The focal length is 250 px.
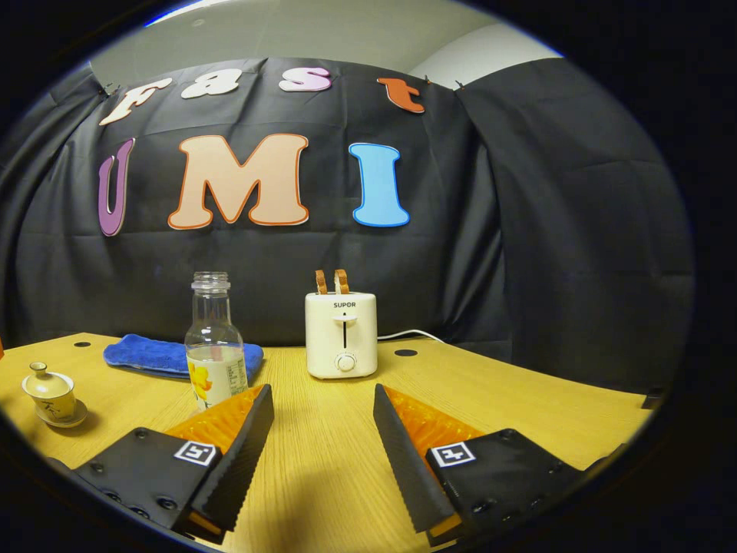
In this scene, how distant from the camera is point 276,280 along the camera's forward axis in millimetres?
568

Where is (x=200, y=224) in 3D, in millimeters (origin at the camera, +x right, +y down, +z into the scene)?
(-416, -155, 502)

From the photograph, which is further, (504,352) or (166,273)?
(504,352)

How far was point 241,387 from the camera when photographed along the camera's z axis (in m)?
0.19

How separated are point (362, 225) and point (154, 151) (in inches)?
27.82

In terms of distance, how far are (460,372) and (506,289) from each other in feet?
1.39

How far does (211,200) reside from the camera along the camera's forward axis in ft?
1.67

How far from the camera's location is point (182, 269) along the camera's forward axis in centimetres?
49.3

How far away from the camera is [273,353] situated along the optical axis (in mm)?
530

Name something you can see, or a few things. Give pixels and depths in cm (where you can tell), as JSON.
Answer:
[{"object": "white toaster", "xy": [341, 333], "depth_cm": 37.4}, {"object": "teacup", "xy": [50, 392]}, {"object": "water bottle", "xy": [213, 344]}]

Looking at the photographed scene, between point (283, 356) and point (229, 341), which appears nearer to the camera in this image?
point (229, 341)

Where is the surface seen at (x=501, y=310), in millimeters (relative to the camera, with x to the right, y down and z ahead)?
(425, 116, 689)

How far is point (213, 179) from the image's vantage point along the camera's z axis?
0.51 metres

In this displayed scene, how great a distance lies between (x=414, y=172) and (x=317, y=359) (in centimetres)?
62.5

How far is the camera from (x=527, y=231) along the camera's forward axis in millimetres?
608

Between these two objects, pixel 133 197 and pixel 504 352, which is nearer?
pixel 133 197

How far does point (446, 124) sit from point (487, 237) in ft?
1.57

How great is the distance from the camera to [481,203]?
68.5 cm
